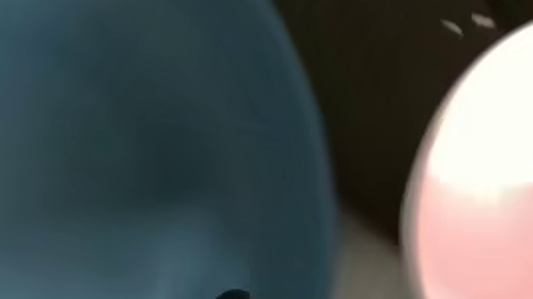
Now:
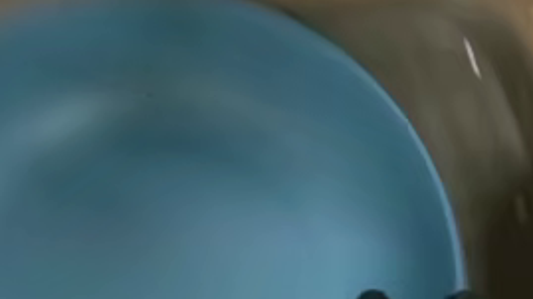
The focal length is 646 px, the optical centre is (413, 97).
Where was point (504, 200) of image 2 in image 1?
[424, 14]
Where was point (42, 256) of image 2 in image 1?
out of view
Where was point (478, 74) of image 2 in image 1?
out of view
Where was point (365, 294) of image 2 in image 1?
on the gripper
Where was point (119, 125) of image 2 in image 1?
out of view
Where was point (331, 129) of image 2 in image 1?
out of view
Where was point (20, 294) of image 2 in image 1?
out of view
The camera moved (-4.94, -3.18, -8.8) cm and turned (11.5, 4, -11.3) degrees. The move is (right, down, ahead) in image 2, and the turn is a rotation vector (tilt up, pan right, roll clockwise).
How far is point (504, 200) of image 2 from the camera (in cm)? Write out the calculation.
In image 1: (424, 14)
Lens distortion: small
With the camera's turn undone = (424, 14) rotated by (-11.5, -4, 11.3) degrees = (382, 143)
Disparity in x = 382 − 504 = -122 px
Pixels from centre = 382 − 413 = -31 px
Depth = (focal length × move right − pixels from centre × move ahead) ÷ disparity = (646 × (-4.94) − (-31) × (-8.8)) ÷ (-122) = (-3191.24 − 272.8) ÷ (-122) = -3464.04 ÷ (-122) = 28.4 cm
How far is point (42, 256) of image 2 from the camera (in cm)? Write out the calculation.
In image 1: out of view, so can't triangulate
Depth ≈ 22.7 cm
